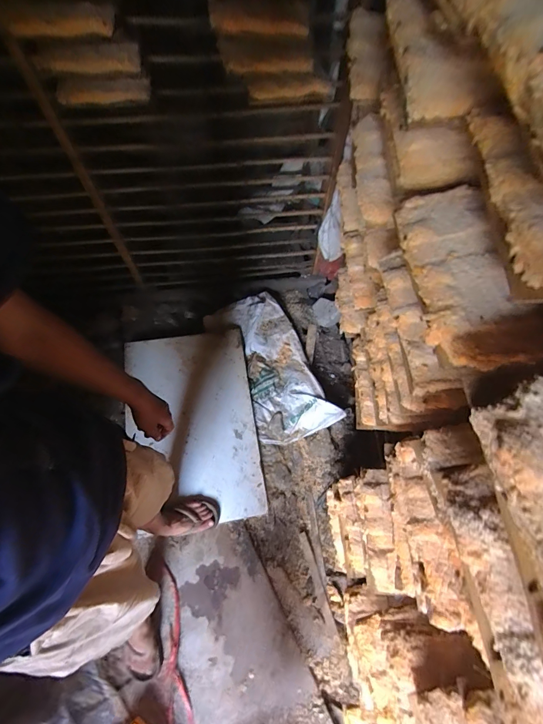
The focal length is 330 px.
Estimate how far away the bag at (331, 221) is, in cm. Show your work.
Opposite edges: (335, 190), (337, 259)
True size ≈ 27.2 cm
Size in pixels = √((337 - 335)² + (259 - 190)²) = 69 px
Depth = focal length × true size / size in pixels = 330 × 27.2 / 69 = 130.1 cm
